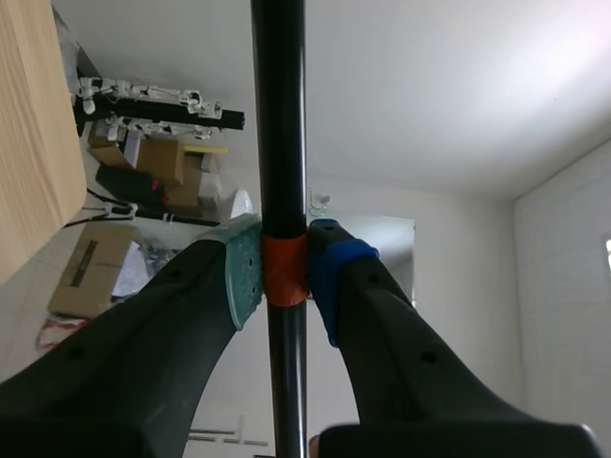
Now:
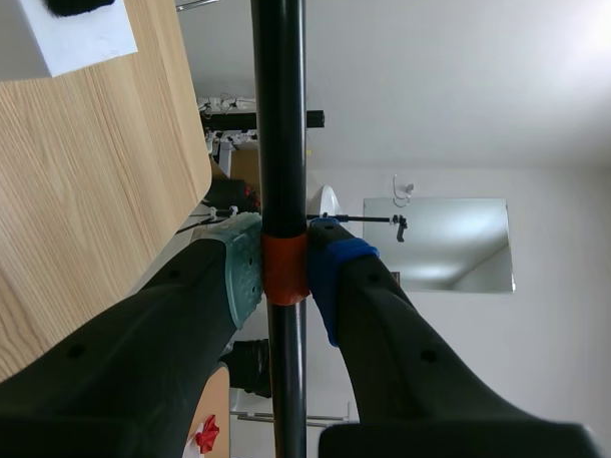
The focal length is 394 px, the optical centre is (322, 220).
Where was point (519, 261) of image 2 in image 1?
[421, 279]
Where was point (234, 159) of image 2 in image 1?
[143, 150]
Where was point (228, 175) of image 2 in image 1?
[134, 166]
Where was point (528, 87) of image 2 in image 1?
[444, 119]
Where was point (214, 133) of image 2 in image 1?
[121, 119]
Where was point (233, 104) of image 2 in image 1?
[145, 92]
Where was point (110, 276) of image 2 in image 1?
out of view
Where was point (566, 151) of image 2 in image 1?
[471, 181]
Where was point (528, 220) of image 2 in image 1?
[432, 242]
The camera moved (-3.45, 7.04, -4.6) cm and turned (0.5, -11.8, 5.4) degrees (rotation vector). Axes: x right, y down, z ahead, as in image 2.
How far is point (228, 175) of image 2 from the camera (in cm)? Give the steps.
In image 1: (134, 166)
Lens distortion: small
With the camera's turn undone = (134, 166) rotated by (-0.5, 11.8, -5.4) degrees = (222, 186)
Disparity in y = 186 - 175 = 11 px
Pixels from centre = 186 - 220 = -34 px
Depth = (focal length * move down - pixels from centre * move ahead) / disparity = (394 * 7.04 - (-34) * (-4.6)) / 11 = (2773.76 - 156.4) / 11 = 2617.36 / 11 = 237.9 cm
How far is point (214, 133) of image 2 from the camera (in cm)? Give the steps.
In image 1: (121, 119)
Lens distortion: small
With the camera's turn undone = (121, 119) rotated by (-0.5, 11.8, -5.4) degrees = (207, 145)
Disparity in y = 145 - 133 = 12 px
Pixels from centre = 145 - 220 = -75 px
Depth = (focal length * move down - pixels from centre * move ahead) / disparity = (394 * 7.04 - (-75) * (-4.6)) / 12 = (2773.76 - 345) / 12 = 2428.76 / 12 = 202.4 cm
